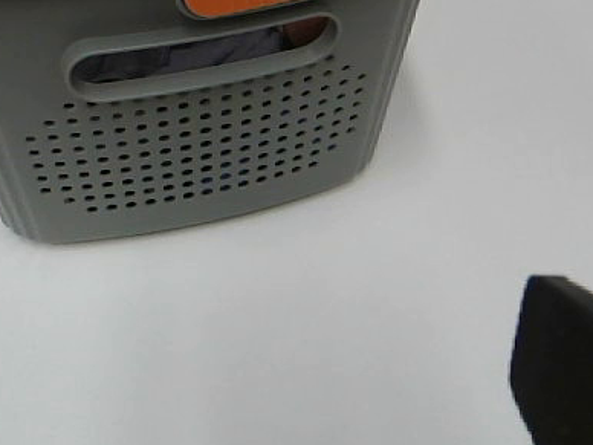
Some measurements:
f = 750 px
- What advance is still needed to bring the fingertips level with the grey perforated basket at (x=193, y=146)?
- 24.2 centimeters
